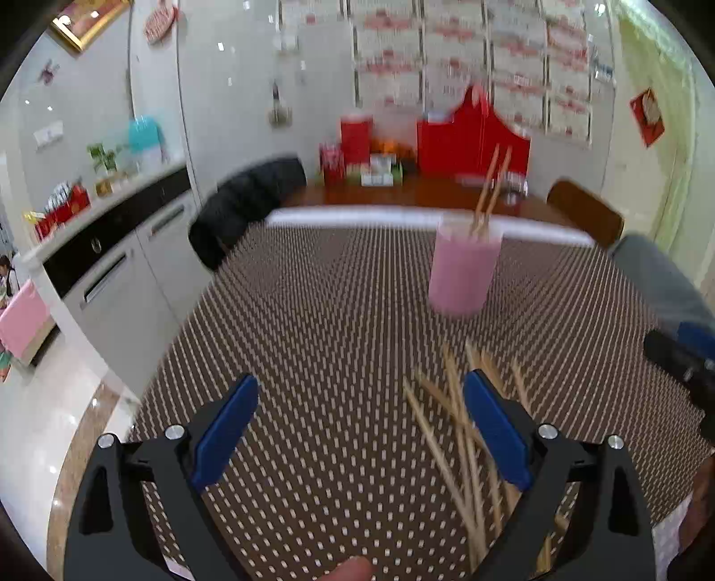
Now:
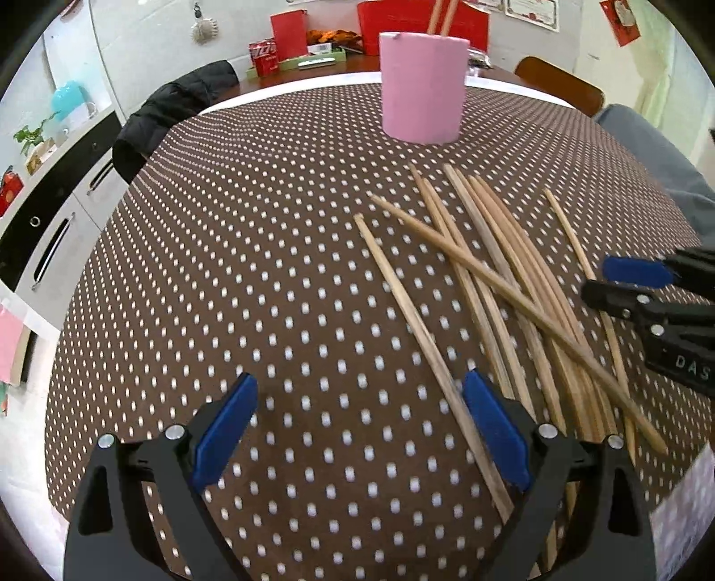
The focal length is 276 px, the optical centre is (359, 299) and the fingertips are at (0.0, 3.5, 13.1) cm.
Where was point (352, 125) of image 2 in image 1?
[405, 283]
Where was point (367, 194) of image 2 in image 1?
[409, 365]
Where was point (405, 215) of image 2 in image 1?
[432, 387]
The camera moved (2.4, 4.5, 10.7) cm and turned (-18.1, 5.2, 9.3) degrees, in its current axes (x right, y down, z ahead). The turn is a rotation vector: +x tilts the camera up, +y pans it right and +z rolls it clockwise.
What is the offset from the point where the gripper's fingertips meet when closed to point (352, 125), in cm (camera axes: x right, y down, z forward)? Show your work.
In image 1: (405, 283)
Lens distortion: too large to triangulate
Depth: about 25.6 cm
Right of the camera: about -0.8 cm
Down from the camera: about -18.9 cm
From the fingertips = (right, down, depth) - fingertips = (-0.8, -18.9, 25.6) - (0.0, 3.5, 13.1) = (-0.8, -22.4, 12.5) cm
Between the fingers? no
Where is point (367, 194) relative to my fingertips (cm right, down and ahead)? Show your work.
In image 1: (409, 365)
Lens distortion: too large to triangulate
Depth: about 18.9 cm
Right of the camera: about 0.5 cm
Down from the camera: about -7.6 cm
From the fingertips = (right, down, depth) - fingertips = (0.5, -7.6, 18.9) - (0.0, 3.5, 13.1) = (0.5, -11.1, 5.8) cm
Between the fingers? no
